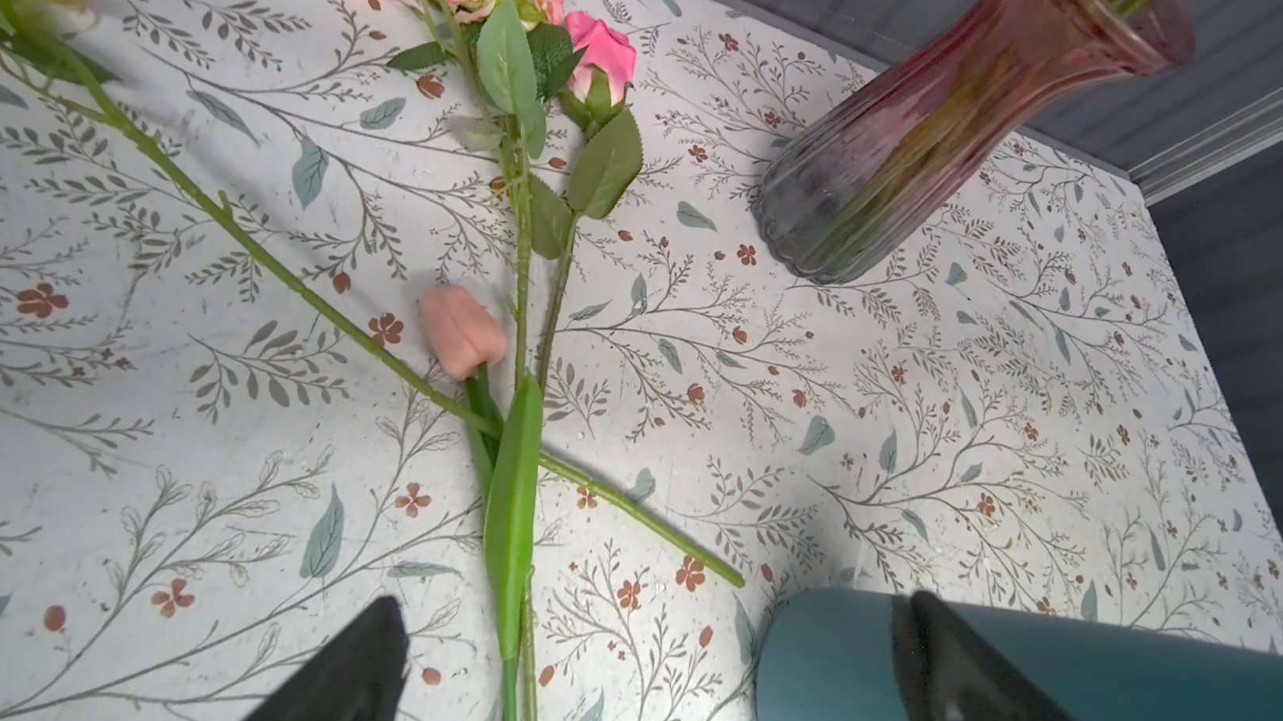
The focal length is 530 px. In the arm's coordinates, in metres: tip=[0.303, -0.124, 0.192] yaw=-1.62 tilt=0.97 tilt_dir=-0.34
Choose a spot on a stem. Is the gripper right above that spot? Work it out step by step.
Stem: at (565, 263)
Spot straight below the gripper: (508, 601)
Error right in the image ≈ 0.015 m
Error up in the image ≈ 0.165 m
Image right, in the arm's axes = (cos(yaw), sin(yaw)) = (cos(-1.62), sin(-1.62)) = (-0.049, -0.999)
Image up, in the arm's axes = (-sin(yaw), cos(yaw)) = (0.999, -0.049)
Move = error right × image right + error up × image up = 0.015 × (-0.049, -0.999) + 0.165 × (0.999, -0.049) = (0.164, -0.023) m
Goal = tip + move = (0.303, -0.124) + (0.164, -0.023) = (0.467, -0.147) m
Length of the move = √(0.164² + (-0.023)²) = 0.166 m
Lined up (within 0.02 m)? 0.166 ≥ 0.02, so no
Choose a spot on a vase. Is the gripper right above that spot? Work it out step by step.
Vase: at (858, 180)
Spot straight below the gripper: (508, 601)
Error right in the image ≈ 0.167 m
Error up in the image ≈ 0.208 m
Image right, in the arm's axes = (cos(yaw), sin(yaw)) = (cos(-1.62), sin(-1.62)) = (-0.049, -0.999)
Image up, in the arm's axes = (-sin(yaw), cos(yaw)) = (0.999, -0.049)
Move = error right × image right + error up × image up = 0.167 × (-0.049, -0.999) + 0.208 × (0.999, -0.049) = (0.200, -0.177) m
Goal = tip + move = (0.303, -0.124) + (0.200, -0.177) = (0.503, -0.301) m
Length of the move = √(0.200² + (-0.177)²) = 0.267 m
Lined up (within 0.02 m)? 0.267 ≥ 0.02, so no
